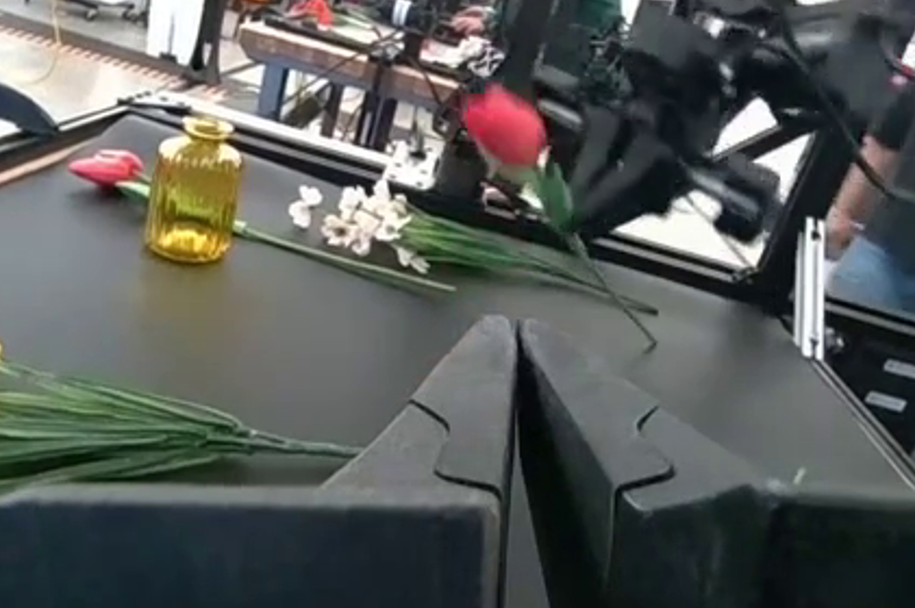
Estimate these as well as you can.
In a left-right mirrored copy of this photo, which side shows the yellow vase, left or right?

right

The yellow vase would end up on which side, right or left, if the picture were turned through 360°?

left

